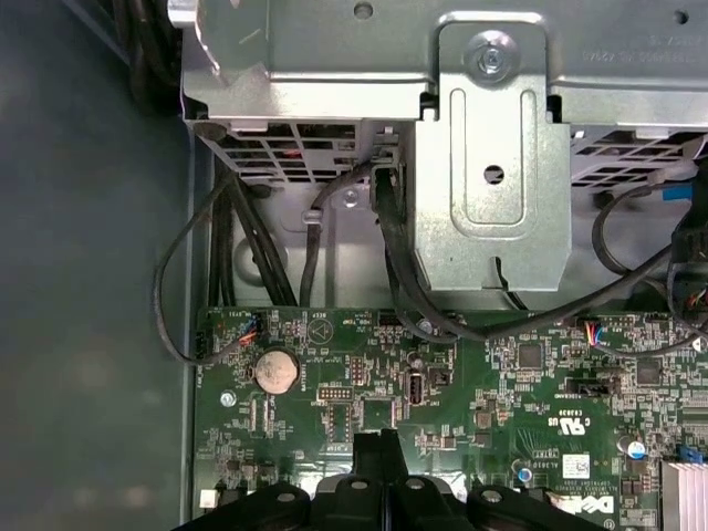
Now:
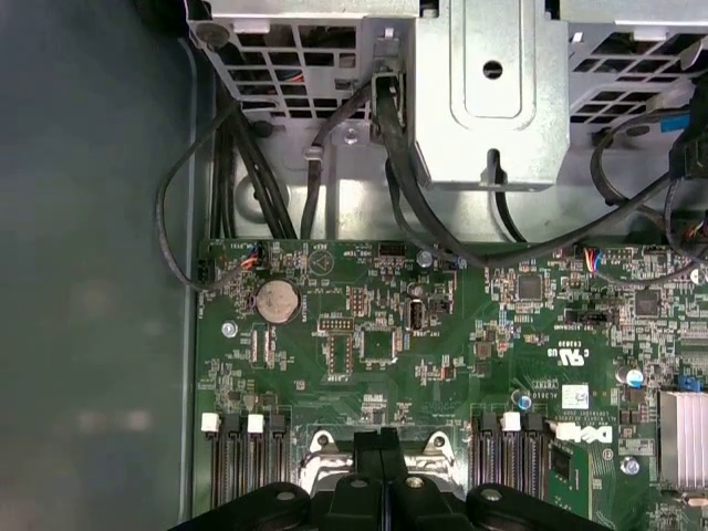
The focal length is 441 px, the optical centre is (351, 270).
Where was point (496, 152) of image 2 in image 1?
[497, 260]
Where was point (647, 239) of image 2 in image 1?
[649, 304]
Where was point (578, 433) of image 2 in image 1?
[578, 503]
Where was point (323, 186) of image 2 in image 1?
[322, 248]
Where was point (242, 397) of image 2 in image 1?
[241, 467]
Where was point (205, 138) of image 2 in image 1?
[203, 212]
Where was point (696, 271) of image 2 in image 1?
[698, 340]
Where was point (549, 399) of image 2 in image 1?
[549, 469]
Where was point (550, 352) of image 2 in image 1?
[550, 421]
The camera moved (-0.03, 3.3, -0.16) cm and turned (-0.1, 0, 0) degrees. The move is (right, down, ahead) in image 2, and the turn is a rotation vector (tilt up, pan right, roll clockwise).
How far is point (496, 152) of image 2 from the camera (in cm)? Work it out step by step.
Same point in image 1: (497, 260)
Lens distortion: small
With the camera's turn undone = (497, 260) rotated by (0.1, 0, 0) degrees = (497, 259)
Disparity in y = 259 - 152 = 107 px
Pixels from centre = 259 - 270 = -11 px
Depth = (focal length * move down - pixels from centre * move ahead) / disparity = (441 * 3.3 - (-11) * (-0.16)) / 107 = (1455.3 - 1.76) / 107 = 1453.54 / 107 = 13.6 cm
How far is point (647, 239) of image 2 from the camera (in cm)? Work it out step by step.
Same point in image 1: (649, 304)
Lens distortion: small
With the camera's turn undone = (649, 304) rotated by (0.1, 0, 0) degrees = (649, 303)
Disparity in y = 303 - 239 = 64 px
Pixels from centre = 303 - 270 = 33 px
Depth = (focal length * move down - pixels from centre * move ahead) / disparity = (441 * 3.3 - 33 * (-0.16)) / 64 = (1455.3 - (-5.28)) / 64 = 1460.58 / 64 = 22.8 cm
